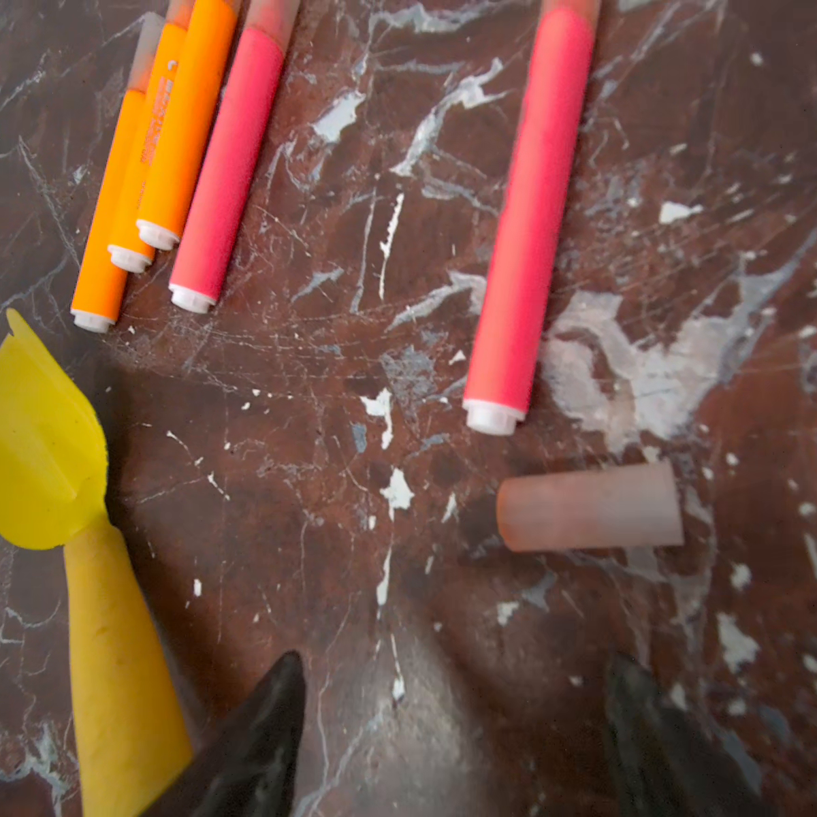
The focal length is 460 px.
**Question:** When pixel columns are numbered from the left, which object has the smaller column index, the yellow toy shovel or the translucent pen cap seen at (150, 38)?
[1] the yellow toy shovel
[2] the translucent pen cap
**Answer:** 1

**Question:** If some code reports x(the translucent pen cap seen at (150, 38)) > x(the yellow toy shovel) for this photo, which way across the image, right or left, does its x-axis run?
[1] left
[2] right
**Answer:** 2

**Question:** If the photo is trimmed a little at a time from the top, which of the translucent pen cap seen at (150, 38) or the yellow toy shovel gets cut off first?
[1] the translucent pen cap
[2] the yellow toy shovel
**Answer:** 1

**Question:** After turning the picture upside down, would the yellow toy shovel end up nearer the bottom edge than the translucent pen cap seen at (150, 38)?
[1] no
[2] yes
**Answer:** 1

